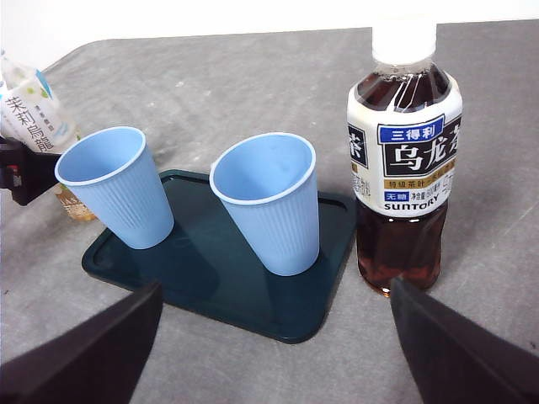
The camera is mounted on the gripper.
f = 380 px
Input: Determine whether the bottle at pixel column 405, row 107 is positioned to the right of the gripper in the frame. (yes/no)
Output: yes
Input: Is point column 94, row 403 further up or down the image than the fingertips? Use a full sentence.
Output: In the image, point column 94, row 403 appears further down.
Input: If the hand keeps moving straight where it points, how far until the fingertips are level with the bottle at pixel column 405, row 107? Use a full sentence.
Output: The gripper's remaining advance to be level with the bottle at pixel column 405, row 107 is 9.4 centimeters.
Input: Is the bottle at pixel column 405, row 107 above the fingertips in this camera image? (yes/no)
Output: Yes.
